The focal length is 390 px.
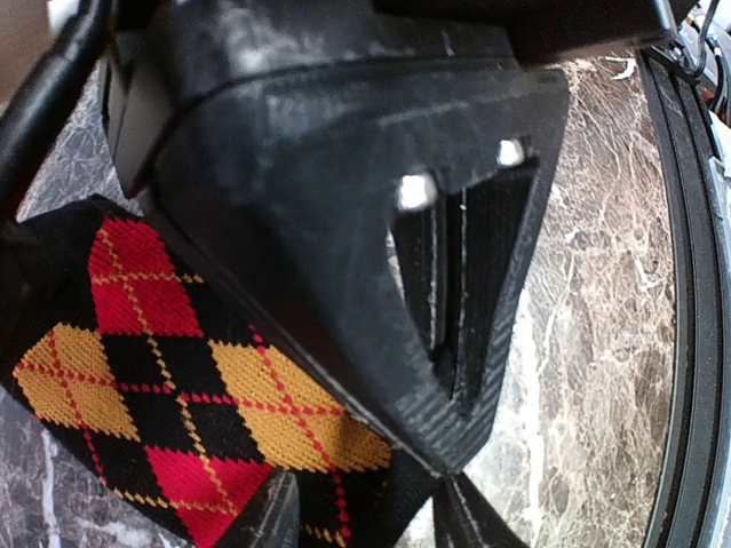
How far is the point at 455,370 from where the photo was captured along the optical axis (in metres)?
0.073

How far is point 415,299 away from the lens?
77 mm

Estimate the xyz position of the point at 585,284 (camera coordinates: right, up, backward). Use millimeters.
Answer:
(90, -4, -145)

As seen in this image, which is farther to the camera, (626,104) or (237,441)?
(626,104)

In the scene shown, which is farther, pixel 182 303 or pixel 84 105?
pixel 84 105

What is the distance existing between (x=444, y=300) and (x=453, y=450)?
0.030 metres

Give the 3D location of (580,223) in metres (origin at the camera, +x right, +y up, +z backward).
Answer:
(0.095, 0.022, -0.155)

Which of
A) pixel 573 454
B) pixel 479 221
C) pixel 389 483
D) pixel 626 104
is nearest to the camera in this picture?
pixel 479 221

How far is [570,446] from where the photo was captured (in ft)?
0.400

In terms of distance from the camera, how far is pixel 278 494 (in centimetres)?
7.2

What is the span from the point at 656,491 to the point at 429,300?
150mm

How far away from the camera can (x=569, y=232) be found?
152 mm

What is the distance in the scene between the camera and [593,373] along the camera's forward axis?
0.133 meters

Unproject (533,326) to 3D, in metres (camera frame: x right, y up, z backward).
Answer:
(0.062, -0.019, -0.135)

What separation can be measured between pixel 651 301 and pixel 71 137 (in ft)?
0.897

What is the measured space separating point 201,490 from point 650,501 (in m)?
0.172

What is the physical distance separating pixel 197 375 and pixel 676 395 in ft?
0.636

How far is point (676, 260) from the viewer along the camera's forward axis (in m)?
0.159

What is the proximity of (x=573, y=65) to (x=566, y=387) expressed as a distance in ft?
0.632

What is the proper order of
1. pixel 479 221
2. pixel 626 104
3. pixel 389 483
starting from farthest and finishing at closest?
pixel 626 104
pixel 389 483
pixel 479 221

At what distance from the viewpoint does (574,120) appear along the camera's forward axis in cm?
17.8

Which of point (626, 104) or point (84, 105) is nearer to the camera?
point (84, 105)

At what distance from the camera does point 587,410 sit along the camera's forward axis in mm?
127
